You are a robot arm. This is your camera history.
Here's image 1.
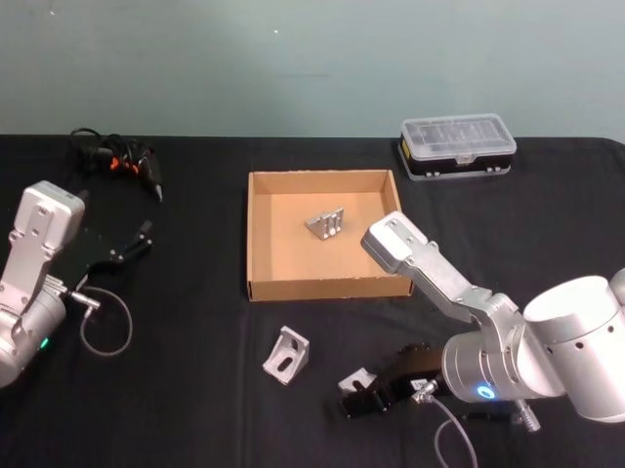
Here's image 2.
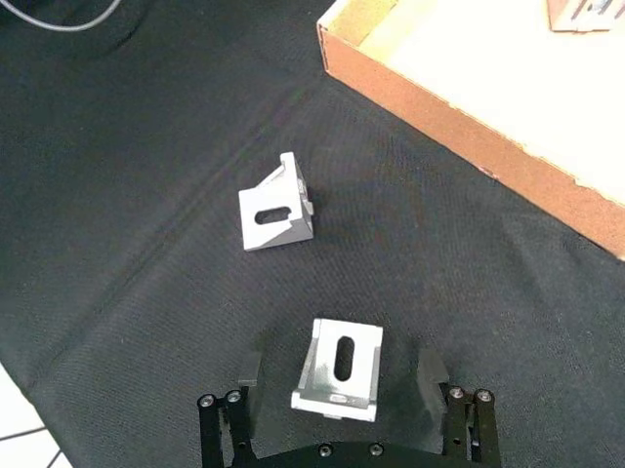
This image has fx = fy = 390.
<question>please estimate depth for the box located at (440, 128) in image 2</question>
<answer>Looks like 210 mm.</answer>
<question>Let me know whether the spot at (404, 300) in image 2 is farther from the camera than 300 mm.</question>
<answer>no</answer>
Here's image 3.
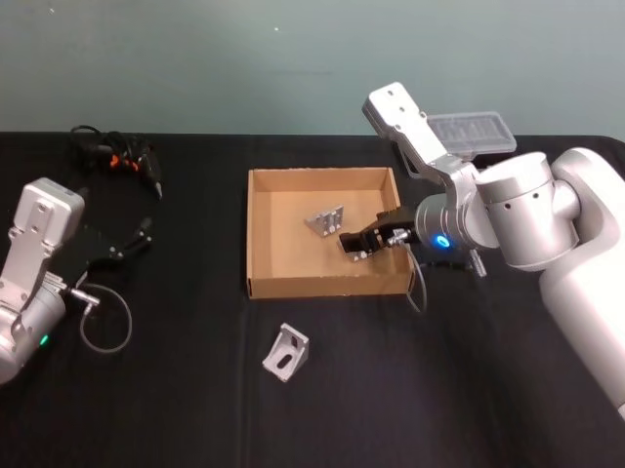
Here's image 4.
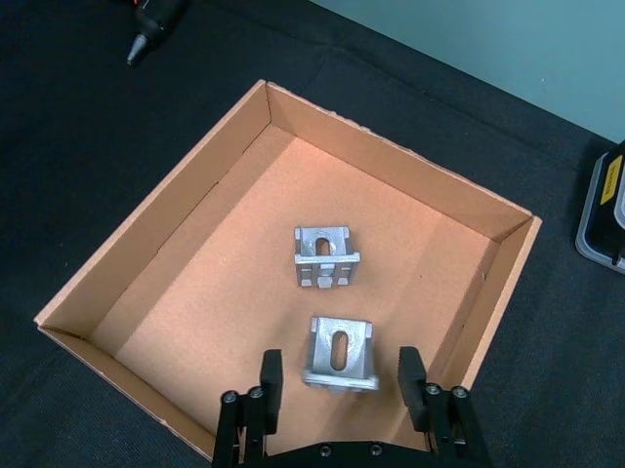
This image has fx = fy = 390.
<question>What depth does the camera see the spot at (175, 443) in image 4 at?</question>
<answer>205 mm.</answer>
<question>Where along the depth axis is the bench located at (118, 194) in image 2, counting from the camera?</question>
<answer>It's about 242 mm away.</answer>
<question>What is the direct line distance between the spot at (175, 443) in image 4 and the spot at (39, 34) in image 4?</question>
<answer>Straight line: 357 mm.</answer>
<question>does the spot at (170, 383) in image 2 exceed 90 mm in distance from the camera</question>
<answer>yes</answer>
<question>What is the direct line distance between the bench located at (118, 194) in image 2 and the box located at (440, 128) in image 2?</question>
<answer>Roughly 198 mm in a straight line.</answer>
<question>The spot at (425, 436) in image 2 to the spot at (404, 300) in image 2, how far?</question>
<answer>approx 66 mm</answer>
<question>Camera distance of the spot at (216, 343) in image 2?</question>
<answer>Around 210 mm.</answer>
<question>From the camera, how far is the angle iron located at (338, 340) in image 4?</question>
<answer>227 mm from the camera.</answer>
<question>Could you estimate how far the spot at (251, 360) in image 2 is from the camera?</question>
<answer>Around 153 mm.</answer>
